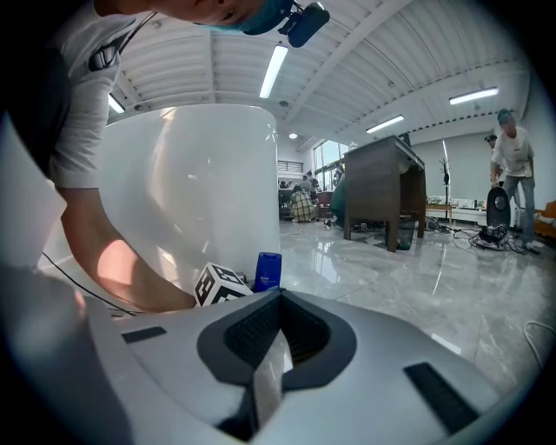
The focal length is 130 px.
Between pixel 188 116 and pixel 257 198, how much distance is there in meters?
0.317

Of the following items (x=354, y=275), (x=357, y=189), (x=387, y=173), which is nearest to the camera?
(x=354, y=275)

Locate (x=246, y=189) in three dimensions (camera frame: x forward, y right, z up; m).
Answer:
(0.340, -0.091, 0.093)

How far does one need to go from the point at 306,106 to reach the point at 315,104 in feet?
0.863

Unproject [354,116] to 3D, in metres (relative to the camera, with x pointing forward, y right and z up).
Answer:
(2.956, 2.210, 3.221)

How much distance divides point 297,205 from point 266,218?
7.044 ft

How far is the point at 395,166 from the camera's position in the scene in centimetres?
62.4

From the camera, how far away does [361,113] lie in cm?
275.3

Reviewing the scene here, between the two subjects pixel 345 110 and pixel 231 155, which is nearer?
pixel 231 155

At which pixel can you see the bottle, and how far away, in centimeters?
(268, 271), 27.3 centimeters

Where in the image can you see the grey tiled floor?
(418,269)

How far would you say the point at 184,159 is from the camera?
0.278m

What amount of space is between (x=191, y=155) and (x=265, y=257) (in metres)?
0.322

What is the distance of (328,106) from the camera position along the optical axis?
2734 mm

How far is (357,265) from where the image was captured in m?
0.648

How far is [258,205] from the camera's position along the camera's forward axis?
1.172ft

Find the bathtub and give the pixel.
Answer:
(201, 191)

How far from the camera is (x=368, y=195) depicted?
0.858 meters

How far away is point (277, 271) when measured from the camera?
0.908 feet

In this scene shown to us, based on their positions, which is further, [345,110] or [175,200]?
[345,110]
